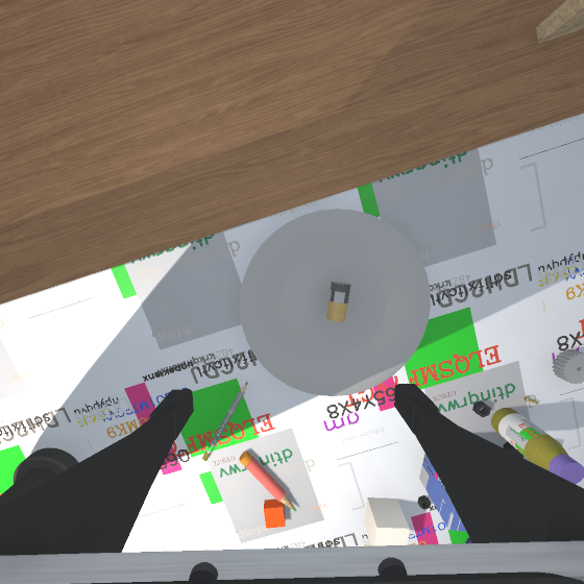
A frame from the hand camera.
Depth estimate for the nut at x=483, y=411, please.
41.1 cm
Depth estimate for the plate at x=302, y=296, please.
37.9 cm
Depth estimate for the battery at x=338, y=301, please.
35.4 cm
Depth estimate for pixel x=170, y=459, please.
42.2 cm
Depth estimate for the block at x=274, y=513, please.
42.2 cm
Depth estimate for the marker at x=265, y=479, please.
41.2 cm
